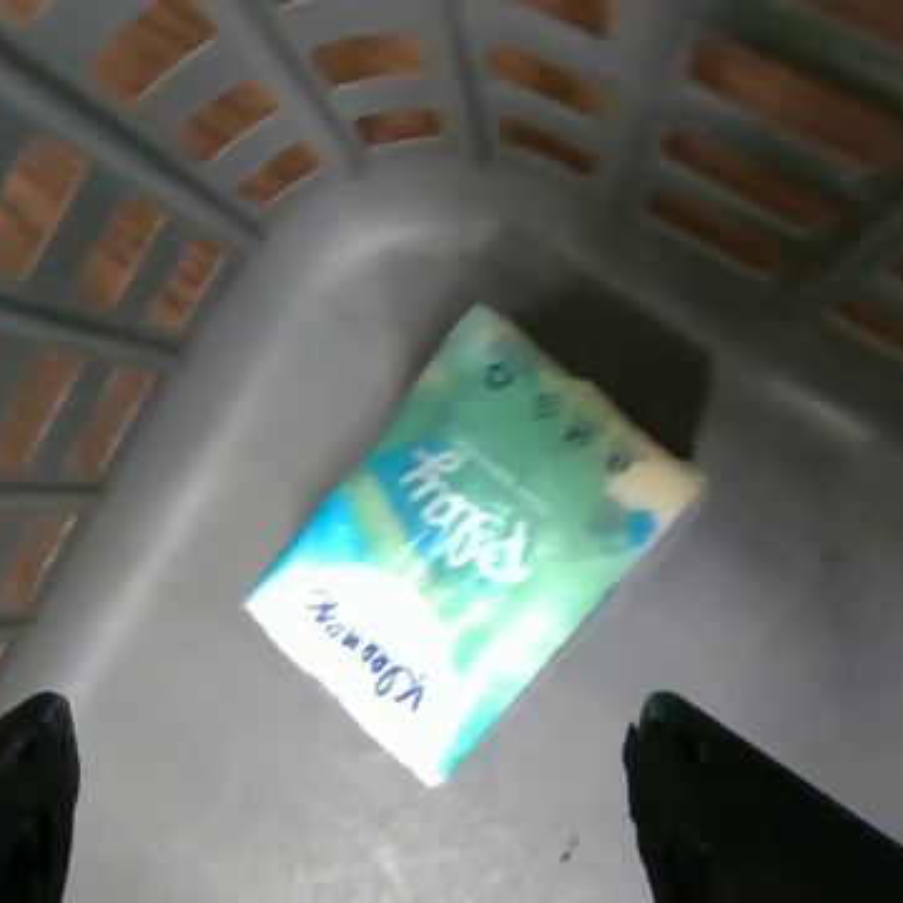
Measured along the approach axis, the fingertips are short of the packet near <507, 500> by 5.3 cm.
To face the packet near <507, 500> head-on, the hand should translate 2.9 cm to the right and 0.3 cm up.
